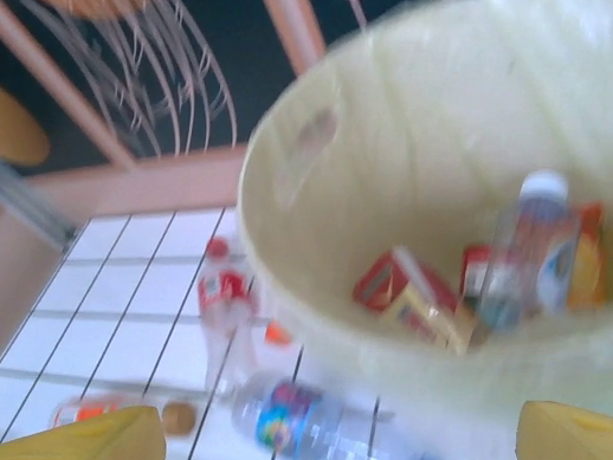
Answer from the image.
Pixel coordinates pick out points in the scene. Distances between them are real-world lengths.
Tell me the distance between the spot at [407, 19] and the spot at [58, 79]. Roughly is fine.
About 50 cm apart.
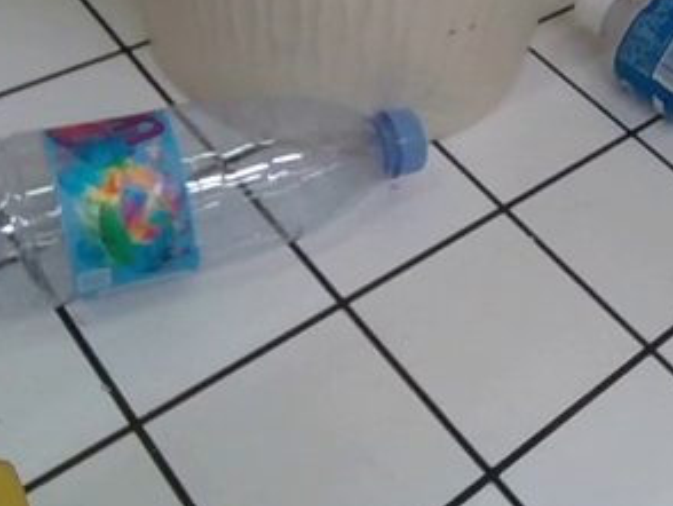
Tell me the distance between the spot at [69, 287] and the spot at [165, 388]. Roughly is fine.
About 6 cm apart.
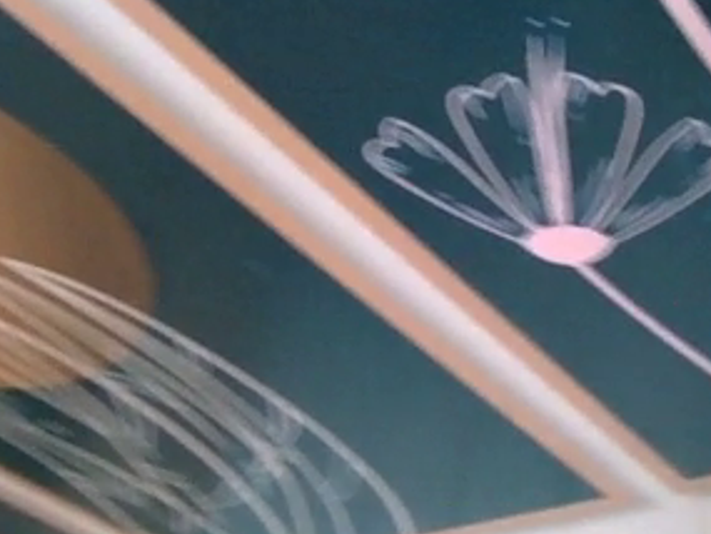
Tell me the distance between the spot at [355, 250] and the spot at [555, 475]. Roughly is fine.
About 17 cm apart.
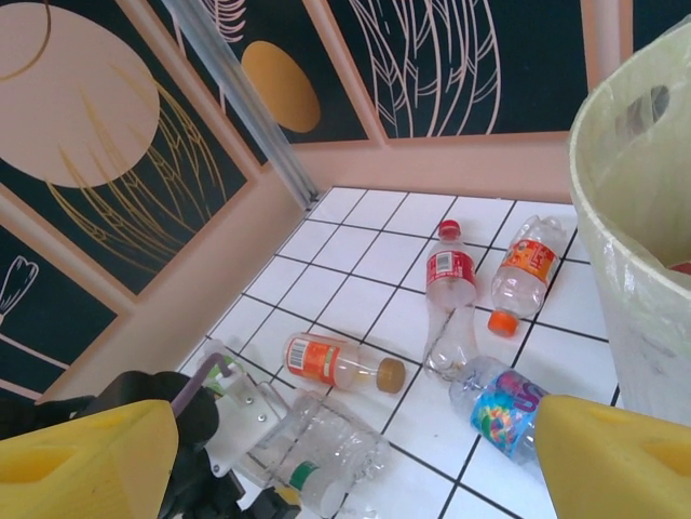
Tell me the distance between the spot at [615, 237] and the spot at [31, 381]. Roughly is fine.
About 78 cm apart.
